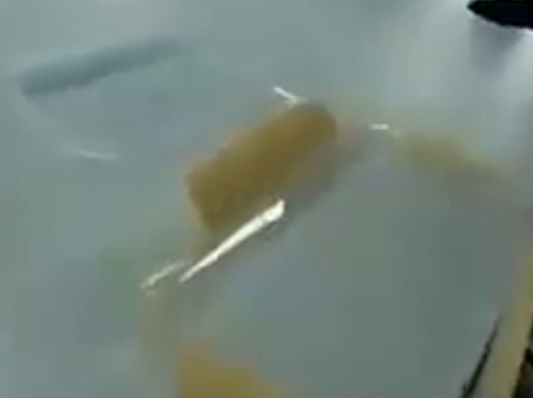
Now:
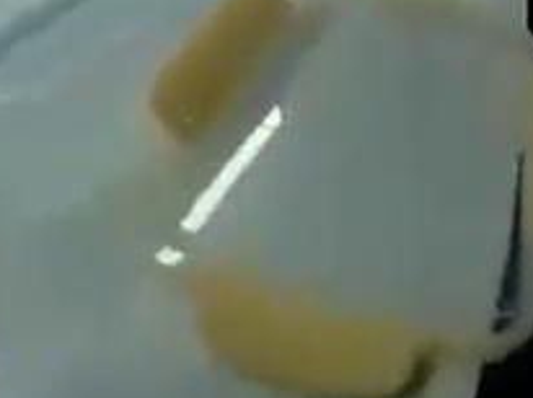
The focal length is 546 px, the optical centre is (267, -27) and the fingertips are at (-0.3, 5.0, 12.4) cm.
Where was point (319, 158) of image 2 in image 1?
[323, 278]
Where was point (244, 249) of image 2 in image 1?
[233, 339]
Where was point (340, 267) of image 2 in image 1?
[311, 376]
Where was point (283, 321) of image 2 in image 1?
out of view
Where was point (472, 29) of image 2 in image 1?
[489, 196]
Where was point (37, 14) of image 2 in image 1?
[95, 64]
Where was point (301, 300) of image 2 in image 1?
[269, 395]
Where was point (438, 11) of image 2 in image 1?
[464, 171]
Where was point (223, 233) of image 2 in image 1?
[219, 320]
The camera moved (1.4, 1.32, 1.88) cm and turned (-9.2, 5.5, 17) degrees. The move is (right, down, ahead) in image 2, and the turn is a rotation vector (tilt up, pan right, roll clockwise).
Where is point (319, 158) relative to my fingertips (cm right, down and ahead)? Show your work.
In image 1: (323, 278)
Lens distortion: too large to triangulate
Depth ≈ 20.9 cm
Right of the camera ≈ 2.1 cm
Down from the camera ≈ 7.4 cm
Offset = (right, down, depth) − fingertips = (2.1, 7.4, 20.9) − (-0.3, 5.0, 12.4) = (2.4, 2.4, 8.5) cm
Between the fingers? no
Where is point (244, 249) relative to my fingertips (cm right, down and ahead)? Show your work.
In image 1: (233, 339)
Lens distortion: too large to triangulate
Depth ≈ 16.8 cm
Right of the camera ≈ -0.8 cm
Down from the camera ≈ 9.3 cm
Offset = (right, down, depth) − fingertips = (-0.8, 9.3, 16.8) − (-0.3, 5.0, 12.4) = (-0.5, 4.3, 4.4) cm
Between the fingers? no
